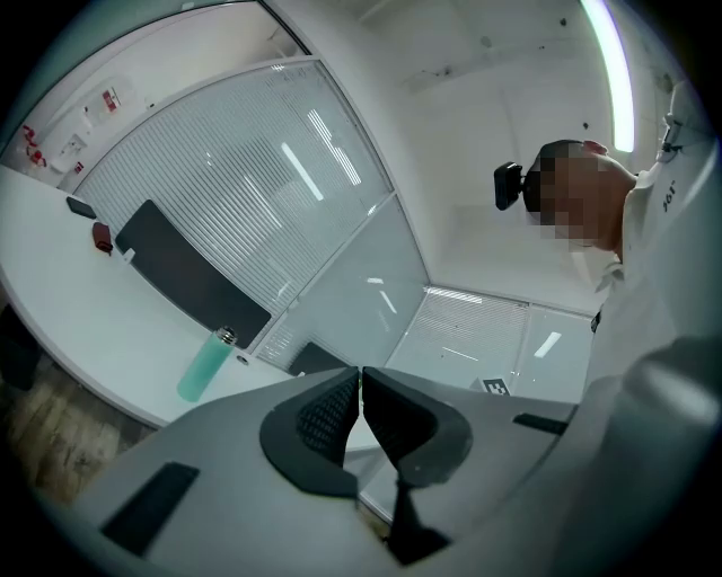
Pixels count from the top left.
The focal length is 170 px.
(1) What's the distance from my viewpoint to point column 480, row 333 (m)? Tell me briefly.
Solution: Seen from the camera, point column 480, row 333 lies at a depth of 1.445 metres.
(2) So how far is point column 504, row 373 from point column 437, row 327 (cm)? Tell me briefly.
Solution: The distance of point column 504, row 373 from point column 437, row 327 is about 80.1 centimetres.
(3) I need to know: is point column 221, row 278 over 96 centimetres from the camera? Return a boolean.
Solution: false
